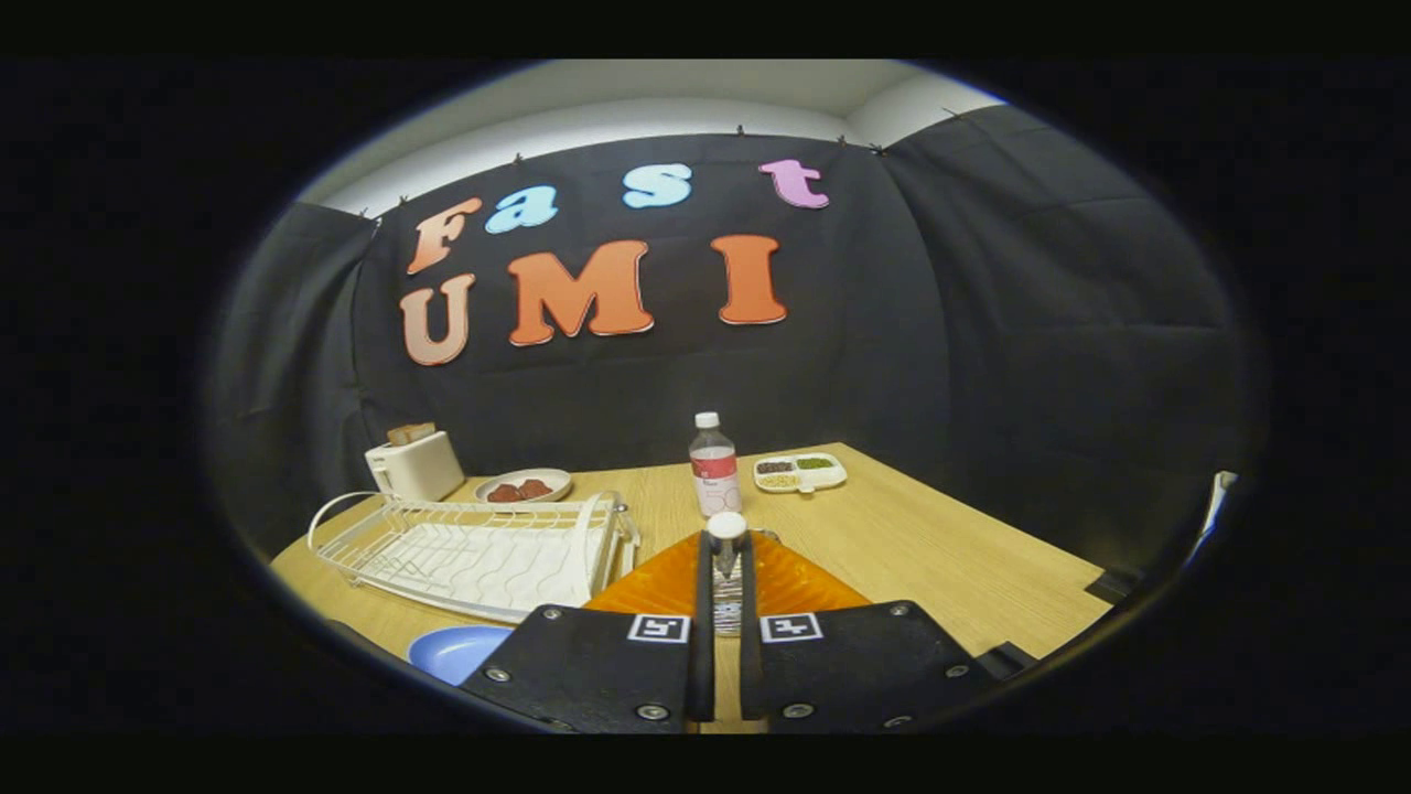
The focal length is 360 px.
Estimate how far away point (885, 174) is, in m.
0.72
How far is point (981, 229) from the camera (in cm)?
57.0
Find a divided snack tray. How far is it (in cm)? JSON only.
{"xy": [806, 478], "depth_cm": 57.3}
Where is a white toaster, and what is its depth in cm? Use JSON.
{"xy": [419, 472], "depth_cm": 49.8}
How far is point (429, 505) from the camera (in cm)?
40.0
